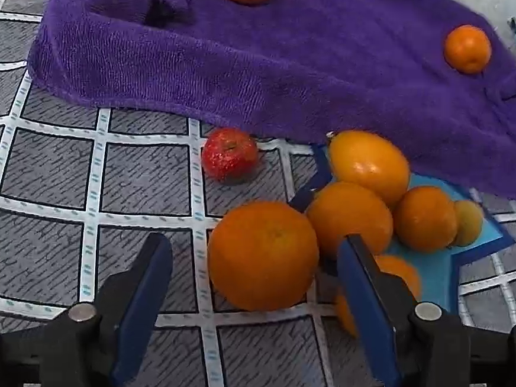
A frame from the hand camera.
> Planning a pinch grasp on the small red fruit at 229,152: how wide is it?
The small red fruit at 229,152 is approximately 2.3 cm in width.
> I need the width of the large orange at 262,248.
For the large orange at 262,248, the width is 3.8 cm.
> How far into the scene is the large orange at 262,248, counting from the camera?
Looking through the camera, the large orange at 262,248 is about 11.3 cm away.
> Which is closer to the camera if you compare the purple towel at 344,45 and the small red fruit at 229,152?
The nearer to the camera, of the purple towel at 344,45 and the small red fruit at 229,152, is the small red fruit.
